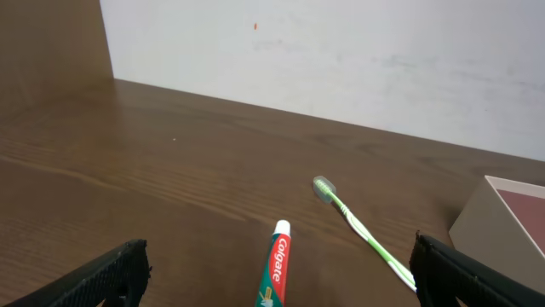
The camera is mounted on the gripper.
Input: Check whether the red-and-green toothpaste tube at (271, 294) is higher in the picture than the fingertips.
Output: no
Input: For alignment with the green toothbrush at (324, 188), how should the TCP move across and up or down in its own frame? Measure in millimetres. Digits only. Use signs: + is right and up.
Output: [+67, -130]
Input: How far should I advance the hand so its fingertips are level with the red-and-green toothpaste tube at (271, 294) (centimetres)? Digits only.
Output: 8.8
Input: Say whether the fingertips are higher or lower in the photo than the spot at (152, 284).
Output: higher
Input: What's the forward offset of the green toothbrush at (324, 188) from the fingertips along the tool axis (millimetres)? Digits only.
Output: 239
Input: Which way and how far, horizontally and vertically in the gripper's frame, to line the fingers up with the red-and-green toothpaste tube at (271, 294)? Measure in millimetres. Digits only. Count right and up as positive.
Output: [-2, -139]
